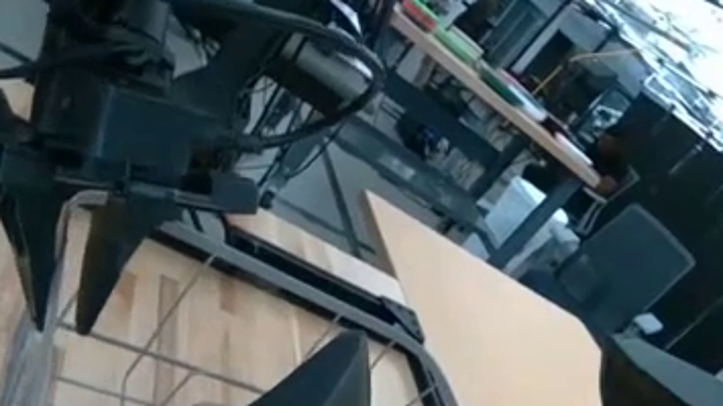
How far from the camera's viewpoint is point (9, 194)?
334 mm

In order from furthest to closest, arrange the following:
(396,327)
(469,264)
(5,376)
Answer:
(469,264) > (396,327) > (5,376)

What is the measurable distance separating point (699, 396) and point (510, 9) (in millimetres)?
5190

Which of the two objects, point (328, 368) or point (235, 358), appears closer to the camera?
point (328, 368)

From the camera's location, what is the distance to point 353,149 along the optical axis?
3.505 m

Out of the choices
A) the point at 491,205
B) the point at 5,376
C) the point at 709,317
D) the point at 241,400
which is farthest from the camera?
the point at 709,317

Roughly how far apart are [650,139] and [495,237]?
2.121m

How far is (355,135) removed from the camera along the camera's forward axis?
3466 mm

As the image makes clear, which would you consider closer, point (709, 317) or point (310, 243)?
point (310, 243)

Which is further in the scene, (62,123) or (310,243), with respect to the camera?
(310,243)

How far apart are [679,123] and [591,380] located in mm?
4141

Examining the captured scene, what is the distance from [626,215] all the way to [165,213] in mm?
3456

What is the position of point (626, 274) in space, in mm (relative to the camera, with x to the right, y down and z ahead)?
(1398, 373, 3345)

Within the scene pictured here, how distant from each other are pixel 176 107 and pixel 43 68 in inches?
2.59

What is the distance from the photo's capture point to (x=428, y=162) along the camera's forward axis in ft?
12.419

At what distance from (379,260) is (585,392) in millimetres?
501

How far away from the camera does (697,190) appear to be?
184.75 inches

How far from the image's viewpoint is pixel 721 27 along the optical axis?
4719 millimetres

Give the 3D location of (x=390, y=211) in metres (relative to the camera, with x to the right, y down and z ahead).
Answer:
(0.062, 0.018, 1.353)

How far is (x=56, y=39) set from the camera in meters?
0.354

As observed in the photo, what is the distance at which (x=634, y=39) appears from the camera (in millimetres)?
5006

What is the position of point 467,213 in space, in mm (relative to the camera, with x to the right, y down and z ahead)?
(589, 58, 3608)

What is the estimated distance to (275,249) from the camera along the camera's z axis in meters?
0.818
